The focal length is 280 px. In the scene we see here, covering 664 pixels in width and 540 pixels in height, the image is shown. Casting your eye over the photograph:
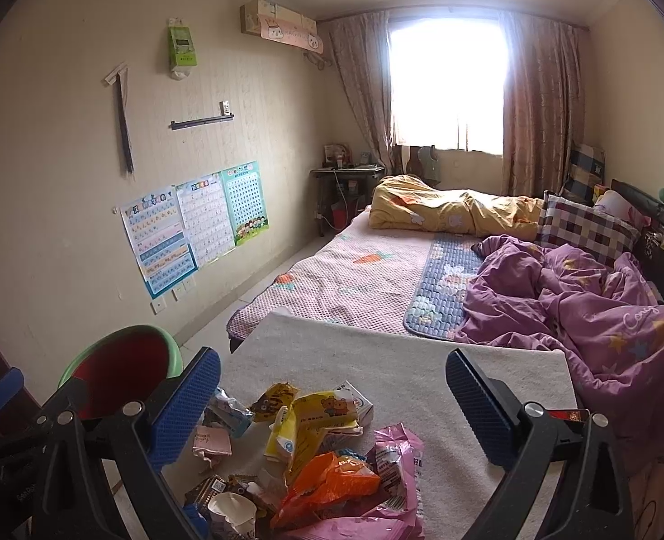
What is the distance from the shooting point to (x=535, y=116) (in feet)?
5.422

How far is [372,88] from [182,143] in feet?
6.009

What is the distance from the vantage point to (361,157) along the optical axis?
274.4 cm

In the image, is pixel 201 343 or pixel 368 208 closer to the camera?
pixel 201 343

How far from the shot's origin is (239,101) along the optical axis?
1652 mm

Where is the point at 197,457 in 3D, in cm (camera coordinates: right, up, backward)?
(-15.9, -22.0, -24.2)

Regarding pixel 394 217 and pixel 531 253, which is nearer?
pixel 531 253

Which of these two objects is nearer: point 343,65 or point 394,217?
point 394,217

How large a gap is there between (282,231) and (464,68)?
231.1 centimetres

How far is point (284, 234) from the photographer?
95.92 inches

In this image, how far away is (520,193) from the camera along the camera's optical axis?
2066mm

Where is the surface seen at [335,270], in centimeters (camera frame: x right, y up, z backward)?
(1.8, -0.2, -127.9)

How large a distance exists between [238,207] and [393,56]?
2.048 meters

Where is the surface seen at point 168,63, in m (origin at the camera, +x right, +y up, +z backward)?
(-0.957, 1.213, -1.066)

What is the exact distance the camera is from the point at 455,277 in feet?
3.717

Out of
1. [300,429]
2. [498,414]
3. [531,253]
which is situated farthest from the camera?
[531,253]

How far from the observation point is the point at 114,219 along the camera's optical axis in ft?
3.519

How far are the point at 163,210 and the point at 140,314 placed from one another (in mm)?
608

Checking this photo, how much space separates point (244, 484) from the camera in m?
0.213

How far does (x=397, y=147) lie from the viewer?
249.9 centimetres

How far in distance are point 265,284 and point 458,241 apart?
57.19 inches

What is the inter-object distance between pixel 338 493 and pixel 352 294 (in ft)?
3.086

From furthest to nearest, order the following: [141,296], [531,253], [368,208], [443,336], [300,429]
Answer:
[368,208] > [141,296] > [531,253] > [443,336] > [300,429]
